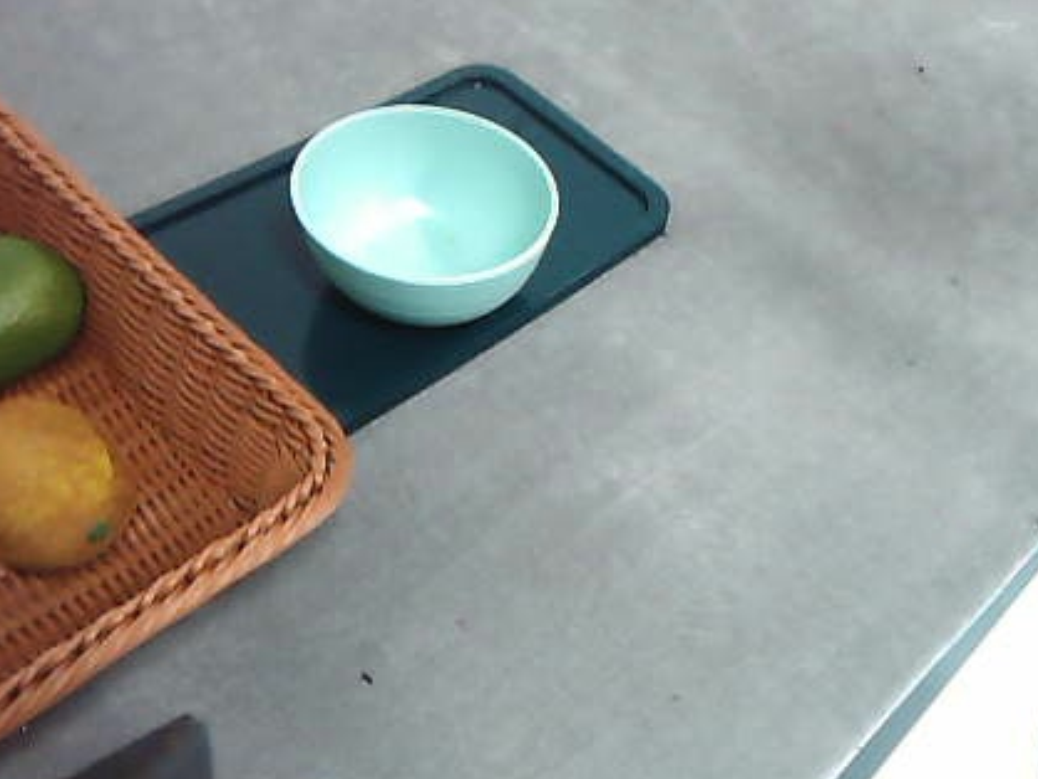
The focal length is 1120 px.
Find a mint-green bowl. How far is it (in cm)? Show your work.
Position in the image: (423, 202)
Edges: (301, 151), (534, 267)
Span in the image = sqrt((534 - 301)^2 + (267 - 151)^2) = 260 px
Real span ≈ 12.1 cm
Depth = focal length * real span / span in the image = 1120 * 12.1 / 260 = 52.1 cm
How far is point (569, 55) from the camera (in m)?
0.699
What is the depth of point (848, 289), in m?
0.617
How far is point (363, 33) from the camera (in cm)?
67.6
